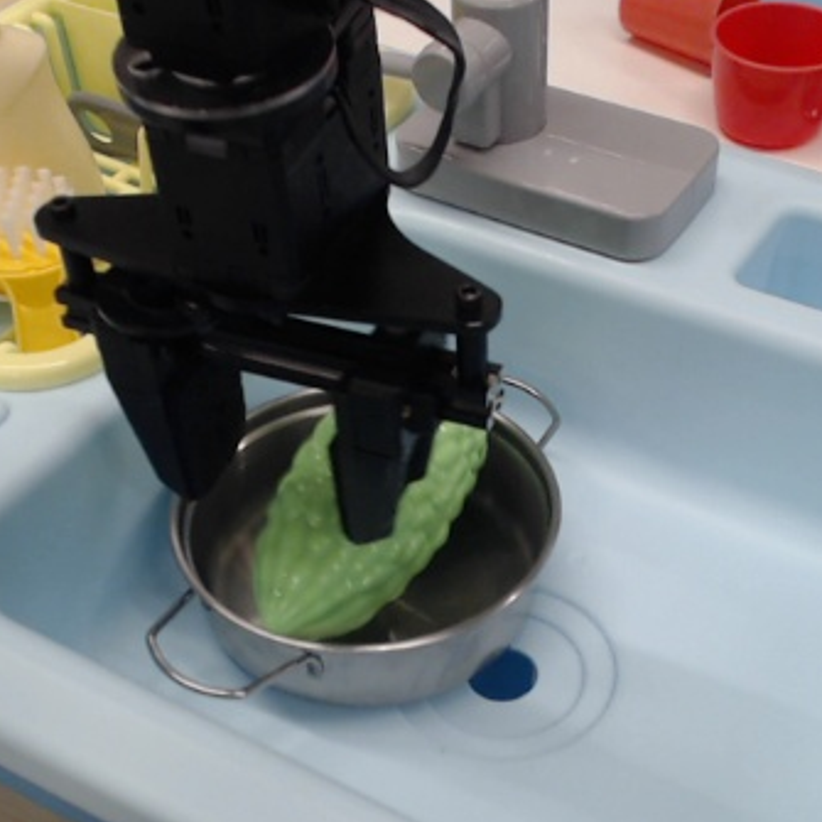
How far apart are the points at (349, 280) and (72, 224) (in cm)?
6.3
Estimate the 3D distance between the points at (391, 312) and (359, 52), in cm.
5.0
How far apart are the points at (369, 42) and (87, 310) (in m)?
0.086
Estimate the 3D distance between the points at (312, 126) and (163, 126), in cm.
3.0
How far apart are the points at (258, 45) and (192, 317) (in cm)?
7.8
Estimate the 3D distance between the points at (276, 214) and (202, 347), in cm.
5.2
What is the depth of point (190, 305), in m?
0.318
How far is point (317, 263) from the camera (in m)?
0.292
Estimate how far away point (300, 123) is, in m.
0.270
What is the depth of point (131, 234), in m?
0.306
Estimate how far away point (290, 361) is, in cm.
31.1
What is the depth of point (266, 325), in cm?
31.2
